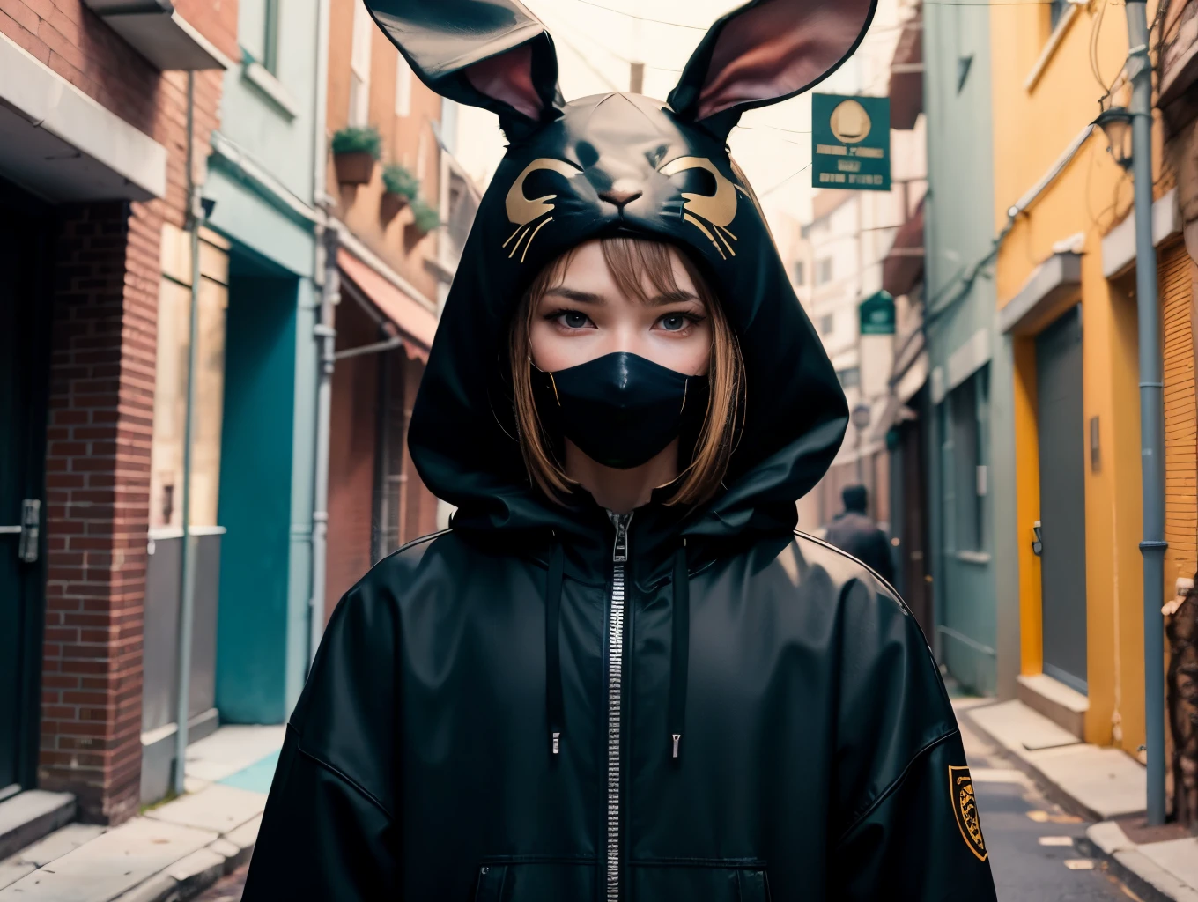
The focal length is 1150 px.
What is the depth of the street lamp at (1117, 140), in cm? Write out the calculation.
Opposite edges: (1102, 111), (1130, 167)
Real size ≈ 28.0 cm
Size in pixels = √((1130 - 1102)² + (167 - 111)²) = 63 px
Depth = focal length × real size / size in pixels = 1150 × 28.0 / 63 = 511.1 cm
